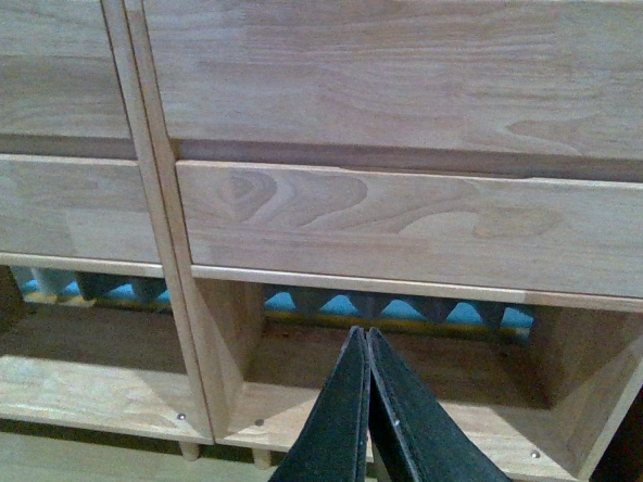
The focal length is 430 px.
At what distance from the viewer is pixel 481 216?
1.471 feet

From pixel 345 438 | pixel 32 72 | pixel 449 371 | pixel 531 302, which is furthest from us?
pixel 449 371

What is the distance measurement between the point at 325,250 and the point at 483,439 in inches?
20.16

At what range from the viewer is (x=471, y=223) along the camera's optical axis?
0.45 metres

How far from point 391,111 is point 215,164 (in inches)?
7.56

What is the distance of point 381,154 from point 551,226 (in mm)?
192

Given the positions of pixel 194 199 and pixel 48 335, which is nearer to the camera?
pixel 194 199

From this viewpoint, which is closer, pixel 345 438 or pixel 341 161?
pixel 345 438

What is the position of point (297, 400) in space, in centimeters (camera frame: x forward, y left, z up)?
(83.5, 4.7, -30.9)

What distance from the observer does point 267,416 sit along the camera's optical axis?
0.80 m

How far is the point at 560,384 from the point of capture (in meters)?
0.76

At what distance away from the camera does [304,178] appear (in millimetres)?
452

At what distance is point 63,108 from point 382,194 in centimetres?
34.0

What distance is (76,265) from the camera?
1.841 ft

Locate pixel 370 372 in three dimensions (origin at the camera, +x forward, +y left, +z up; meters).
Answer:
(0.082, -0.009, -0.025)

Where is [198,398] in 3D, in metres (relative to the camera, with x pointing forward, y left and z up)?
(0.699, 0.200, -0.257)

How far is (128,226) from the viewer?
51.8 cm

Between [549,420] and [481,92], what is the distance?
2.199 feet

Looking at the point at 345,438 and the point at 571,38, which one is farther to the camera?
the point at 571,38

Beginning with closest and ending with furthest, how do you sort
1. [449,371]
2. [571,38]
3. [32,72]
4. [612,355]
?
1. [571,38]
2. [32,72]
3. [612,355]
4. [449,371]

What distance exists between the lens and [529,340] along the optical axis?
92.6 cm

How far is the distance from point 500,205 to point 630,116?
0.13 meters

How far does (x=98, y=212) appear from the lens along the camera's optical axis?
20.16 inches
